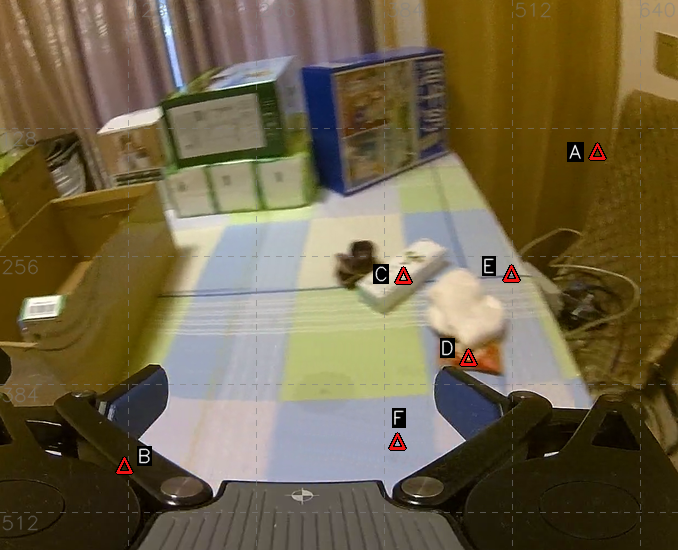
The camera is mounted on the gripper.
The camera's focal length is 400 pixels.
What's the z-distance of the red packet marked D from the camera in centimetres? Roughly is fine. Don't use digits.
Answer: forty centimetres
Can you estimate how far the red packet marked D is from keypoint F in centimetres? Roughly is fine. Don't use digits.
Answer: eleven centimetres
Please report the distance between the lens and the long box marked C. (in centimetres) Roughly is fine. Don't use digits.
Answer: forty-nine centimetres
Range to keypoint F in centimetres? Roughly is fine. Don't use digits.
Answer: thirty-five centimetres
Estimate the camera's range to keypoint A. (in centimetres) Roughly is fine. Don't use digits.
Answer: eighty-eight centimetres
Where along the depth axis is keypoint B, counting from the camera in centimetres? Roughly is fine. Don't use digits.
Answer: six centimetres
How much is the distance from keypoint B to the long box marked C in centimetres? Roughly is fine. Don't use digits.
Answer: forty-five centimetres
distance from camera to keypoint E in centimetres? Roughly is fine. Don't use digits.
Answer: fifty-two centimetres
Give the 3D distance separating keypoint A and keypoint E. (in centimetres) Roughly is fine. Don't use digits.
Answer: sixty-five centimetres
